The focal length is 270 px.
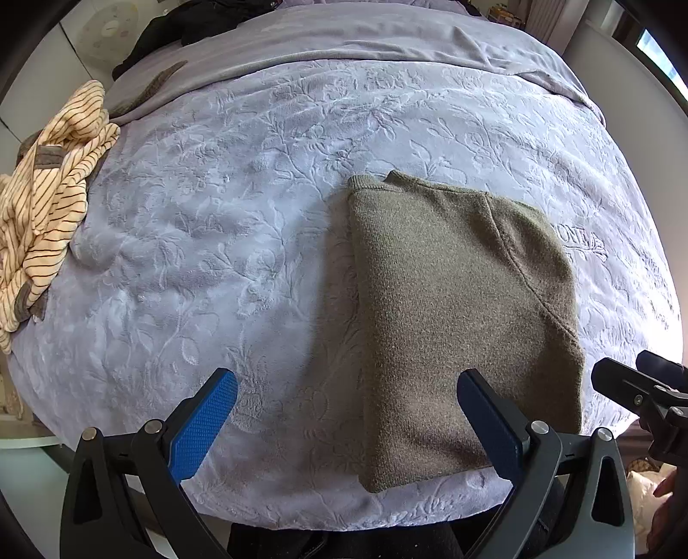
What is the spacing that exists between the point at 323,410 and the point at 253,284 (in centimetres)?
13.9

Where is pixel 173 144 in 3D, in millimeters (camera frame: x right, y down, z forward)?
(-288, -247, 318)

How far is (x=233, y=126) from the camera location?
0.32 m

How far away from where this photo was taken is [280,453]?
20.4cm

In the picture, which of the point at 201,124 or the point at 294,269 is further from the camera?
the point at 201,124

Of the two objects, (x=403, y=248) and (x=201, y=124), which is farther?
(x=201, y=124)

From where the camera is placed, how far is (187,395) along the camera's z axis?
214mm

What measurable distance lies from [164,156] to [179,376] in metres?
0.34

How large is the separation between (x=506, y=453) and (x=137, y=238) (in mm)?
414

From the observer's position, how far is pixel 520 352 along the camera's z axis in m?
0.17

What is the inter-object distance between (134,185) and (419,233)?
428mm

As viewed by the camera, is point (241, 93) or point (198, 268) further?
point (241, 93)

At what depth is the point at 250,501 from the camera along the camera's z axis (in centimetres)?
19.0

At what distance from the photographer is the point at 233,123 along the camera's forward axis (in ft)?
1.05

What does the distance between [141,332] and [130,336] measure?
0.02 metres

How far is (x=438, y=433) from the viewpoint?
157mm

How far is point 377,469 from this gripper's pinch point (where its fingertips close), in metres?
0.09

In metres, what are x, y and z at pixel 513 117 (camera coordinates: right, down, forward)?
(0.286, -0.302, 0.313)

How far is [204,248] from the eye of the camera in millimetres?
268

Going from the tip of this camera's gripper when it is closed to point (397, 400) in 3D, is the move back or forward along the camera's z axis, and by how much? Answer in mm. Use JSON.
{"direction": "forward", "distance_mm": 33}

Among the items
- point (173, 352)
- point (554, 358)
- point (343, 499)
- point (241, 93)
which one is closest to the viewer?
point (554, 358)

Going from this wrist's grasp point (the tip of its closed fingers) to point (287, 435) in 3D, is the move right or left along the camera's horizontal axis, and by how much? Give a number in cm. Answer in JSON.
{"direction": "left", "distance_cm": 5.3}

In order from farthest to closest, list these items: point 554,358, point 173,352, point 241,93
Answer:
point 241,93, point 173,352, point 554,358

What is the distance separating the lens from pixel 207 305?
0.25 metres

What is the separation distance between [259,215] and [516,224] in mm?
275

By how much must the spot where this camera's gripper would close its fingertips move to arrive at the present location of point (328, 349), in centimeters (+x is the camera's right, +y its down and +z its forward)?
(-1.6, 1.5, 9.9)

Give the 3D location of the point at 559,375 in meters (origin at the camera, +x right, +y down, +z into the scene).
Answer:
(0.165, 0.064, 0.149)
